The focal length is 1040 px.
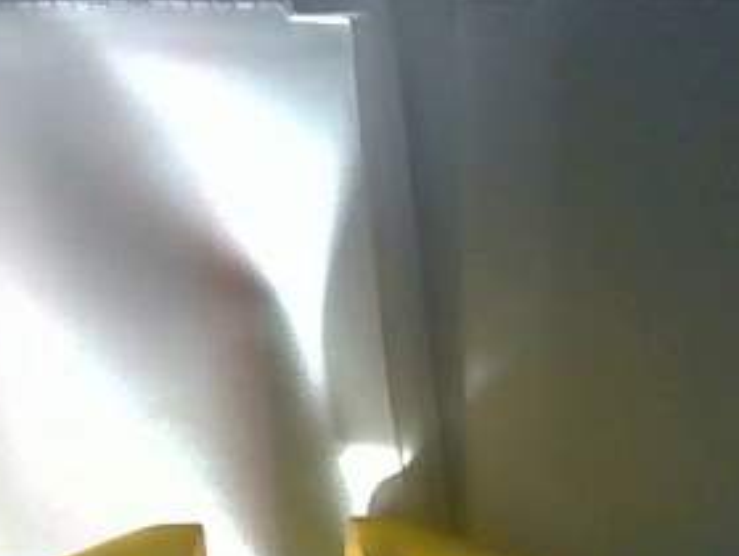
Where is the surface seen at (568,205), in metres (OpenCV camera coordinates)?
(0.014, -0.005, 0.074)

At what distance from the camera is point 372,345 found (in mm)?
89

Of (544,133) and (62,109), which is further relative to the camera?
(62,109)

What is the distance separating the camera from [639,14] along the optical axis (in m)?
0.07

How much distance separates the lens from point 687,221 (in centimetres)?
7.0

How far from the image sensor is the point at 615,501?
0.08 m

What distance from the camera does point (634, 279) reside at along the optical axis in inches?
2.88

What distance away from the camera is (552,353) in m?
0.08

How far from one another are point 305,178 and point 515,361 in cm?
2.3

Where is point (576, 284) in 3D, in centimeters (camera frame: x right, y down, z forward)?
(1.5, 0.0, 7.6)

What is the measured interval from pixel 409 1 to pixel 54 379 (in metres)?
0.07

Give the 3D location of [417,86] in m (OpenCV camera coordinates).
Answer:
(0.004, -0.015, 0.078)

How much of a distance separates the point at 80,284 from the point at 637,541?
61 mm

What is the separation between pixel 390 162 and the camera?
8.2 centimetres

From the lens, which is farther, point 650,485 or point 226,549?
point 226,549

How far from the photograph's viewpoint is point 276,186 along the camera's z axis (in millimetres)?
89

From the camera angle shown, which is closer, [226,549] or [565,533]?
[565,533]

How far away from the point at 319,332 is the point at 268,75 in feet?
0.07

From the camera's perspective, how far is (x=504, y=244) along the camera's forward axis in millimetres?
78

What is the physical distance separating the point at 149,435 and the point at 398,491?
3.2 cm
